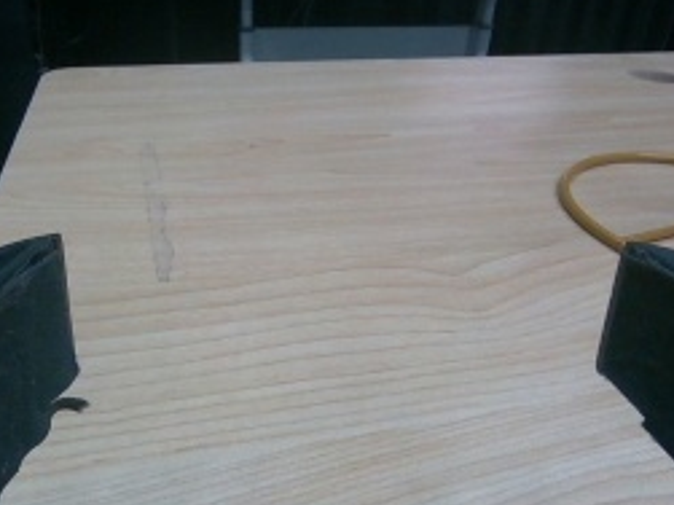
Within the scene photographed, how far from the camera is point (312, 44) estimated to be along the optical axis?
1776 millimetres

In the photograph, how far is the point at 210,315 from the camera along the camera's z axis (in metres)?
0.219

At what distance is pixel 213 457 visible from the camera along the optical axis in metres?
0.164

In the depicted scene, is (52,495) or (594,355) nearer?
(52,495)

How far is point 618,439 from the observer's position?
18.5 cm

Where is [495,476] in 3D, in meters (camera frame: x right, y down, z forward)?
(0.044, 0.063, 0.169)

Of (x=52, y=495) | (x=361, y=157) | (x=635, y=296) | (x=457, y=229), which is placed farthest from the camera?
(x=361, y=157)

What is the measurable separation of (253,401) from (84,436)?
52 mm

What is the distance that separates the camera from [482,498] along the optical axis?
16.2 cm

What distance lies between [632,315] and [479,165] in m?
0.282

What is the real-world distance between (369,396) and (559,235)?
15.2cm

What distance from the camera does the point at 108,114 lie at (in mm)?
403

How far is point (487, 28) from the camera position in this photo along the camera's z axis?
1.851 m

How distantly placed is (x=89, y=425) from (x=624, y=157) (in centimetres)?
34.8

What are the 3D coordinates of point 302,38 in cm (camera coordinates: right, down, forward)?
(-11.0, -64.7, 175.5)

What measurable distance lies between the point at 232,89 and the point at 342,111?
0.319 ft

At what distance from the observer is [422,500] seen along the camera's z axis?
15.9 cm

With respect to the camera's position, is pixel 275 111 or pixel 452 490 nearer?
pixel 452 490

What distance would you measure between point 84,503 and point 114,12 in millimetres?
1744

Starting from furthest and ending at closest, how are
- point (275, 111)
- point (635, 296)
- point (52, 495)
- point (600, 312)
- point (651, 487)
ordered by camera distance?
point (275, 111) → point (600, 312) → point (651, 487) → point (52, 495) → point (635, 296)

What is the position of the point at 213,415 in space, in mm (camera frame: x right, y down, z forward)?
(-39, 50, 178)

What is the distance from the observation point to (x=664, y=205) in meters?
0.331

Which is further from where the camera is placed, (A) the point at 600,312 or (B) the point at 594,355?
(A) the point at 600,312
